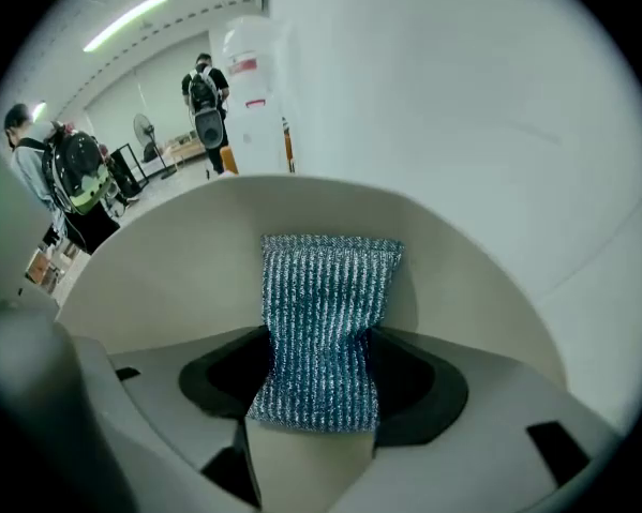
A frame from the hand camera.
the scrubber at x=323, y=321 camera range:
10 centimetres.
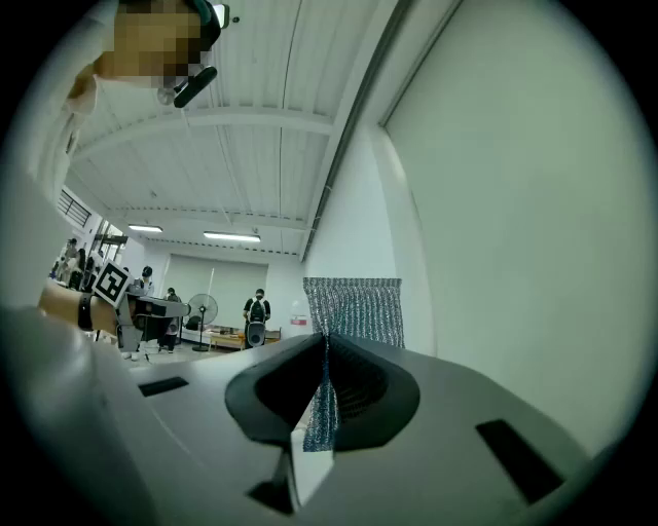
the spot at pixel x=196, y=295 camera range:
312 centimetres.
